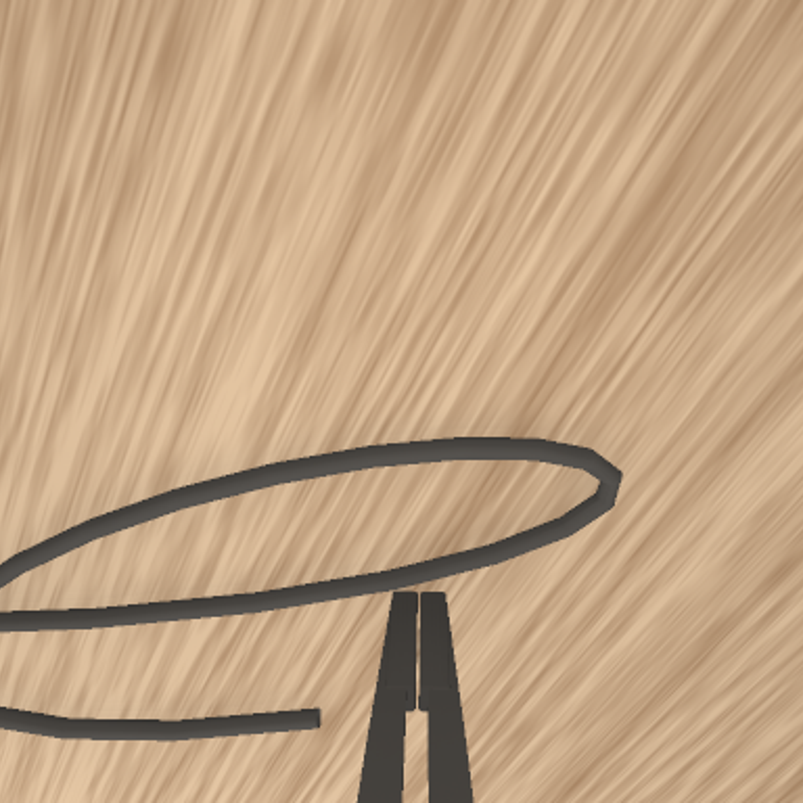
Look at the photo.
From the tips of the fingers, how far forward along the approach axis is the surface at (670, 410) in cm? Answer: around 0.6 centimetres
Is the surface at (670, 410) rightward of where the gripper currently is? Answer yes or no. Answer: yes
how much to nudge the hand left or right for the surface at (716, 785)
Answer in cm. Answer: 11.7 centimetres to the right
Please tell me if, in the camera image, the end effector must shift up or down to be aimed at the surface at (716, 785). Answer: down
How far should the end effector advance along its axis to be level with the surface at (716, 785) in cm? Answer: around 0.8 centimetres
